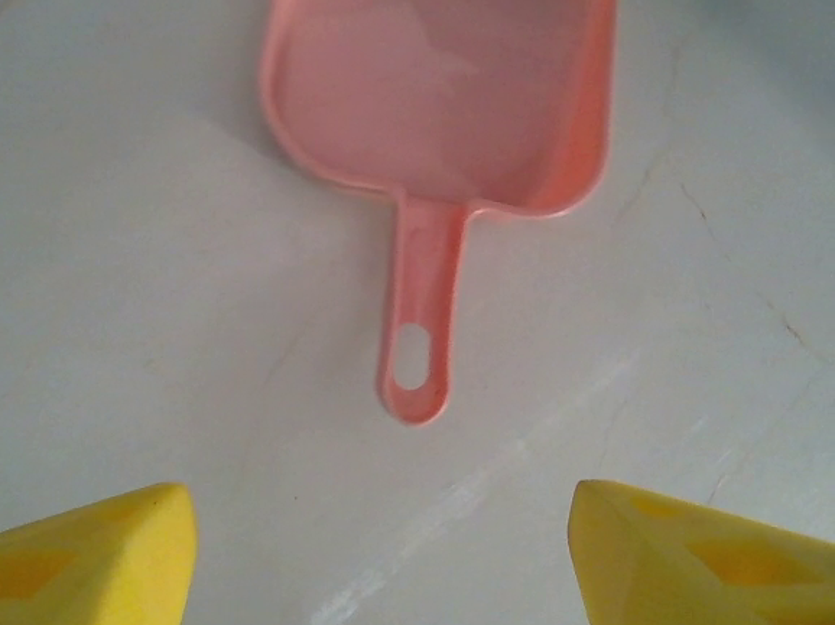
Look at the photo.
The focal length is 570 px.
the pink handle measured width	2.4 cm
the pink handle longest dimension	8.4 cm
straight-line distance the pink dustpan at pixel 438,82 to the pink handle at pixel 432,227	6.6 cm
